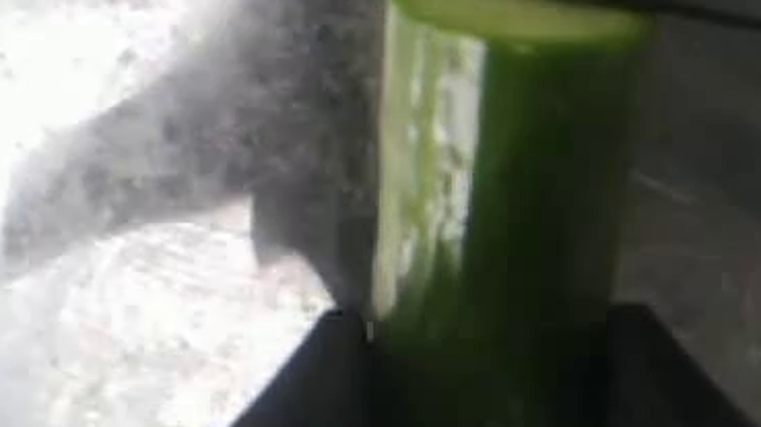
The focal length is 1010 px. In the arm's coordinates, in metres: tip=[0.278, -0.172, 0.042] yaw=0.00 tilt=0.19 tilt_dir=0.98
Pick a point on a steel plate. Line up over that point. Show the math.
Steel plate: pixel (64, 178)
Where the gripper would land: (486, 381)
Offset right in the image ~ -0.051 m
Offset up in the image ~ 0.021 m
Image right, in the arm's axes = (cos(yaw), sin(yaw)) = (cos(0.00), sin(0.00)) = (1.000, 0.000)
Image up, in the arm's axes = (-sin(yaw), cos(yaw)) = (0.000, 1.000)
Move = offset right * image right + offset up * image up = -0.051 * (1.000, 0.000) + 0.021 * (0.000, 1.000) = (-0.051, 0.021) m
Target = tip + move = (0.278, -0.172) + (-0.051, 0.021) = (0.227, -0.151) m
Length of the move = sqrt((-0.051)**2 + 0.021**2) = 0.055 m
Lined up before the move (within 0.02 m)? 0.055 >= 0.02, so no
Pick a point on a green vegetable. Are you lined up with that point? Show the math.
Green vegetable: pixel (506, 219)
Where the gripper would land: (486, 381)
Offset right in the image ~ -0.001 m
Offset up in the image ~ 0.026 m
Image right, in the arm's axes = (cos(yaw), sin(yaw)) = (cos(0.00), sin(0.00)) = (1.000, 0.000)
Image up, in the arm's axes = (-sin(yaw), cos(yaw)) = (0.000, 1.000)
Move = offset right * image right + offset up * image up = -0.001 * (1.000, 0.000) + 0.026 * (0.000, 1.000) = (-0.001, 0.026) m
Target = tip + move = (0.278, -0.172) + (-0.001, 0.026) = (0.277, -0.146) m
Length of the move = sqrt((-0.001)**2 + 0.026**2) = 0.026 m
Lined up (within 0.02 m)? 0.026 >= 0.02, so no
